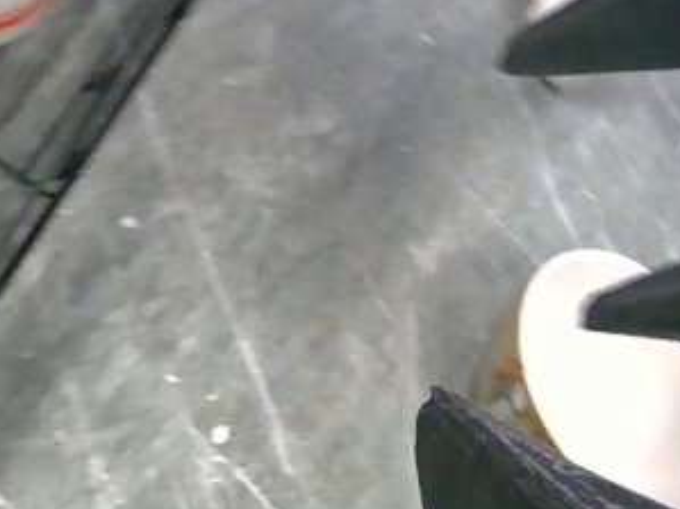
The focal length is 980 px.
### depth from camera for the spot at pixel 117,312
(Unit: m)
0.380 m

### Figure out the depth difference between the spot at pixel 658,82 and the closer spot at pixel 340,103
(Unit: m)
0.153 m

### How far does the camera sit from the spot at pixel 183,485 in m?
0.365 m

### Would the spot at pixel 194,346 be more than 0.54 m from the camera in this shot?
no

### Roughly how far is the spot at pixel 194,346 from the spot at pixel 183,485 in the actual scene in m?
0.057 m

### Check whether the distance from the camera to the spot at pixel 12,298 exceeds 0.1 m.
yes

